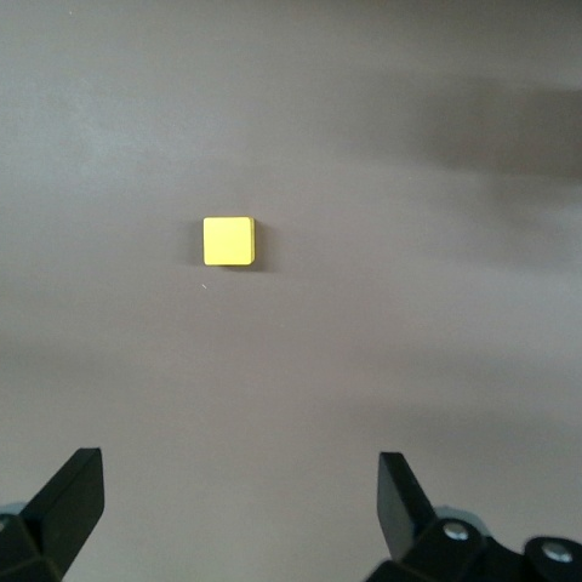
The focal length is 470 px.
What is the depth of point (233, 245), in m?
0.49
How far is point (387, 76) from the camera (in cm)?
50.7
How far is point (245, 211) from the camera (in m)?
0.54
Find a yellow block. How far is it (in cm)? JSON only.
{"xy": [228, 235], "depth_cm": 48.8}
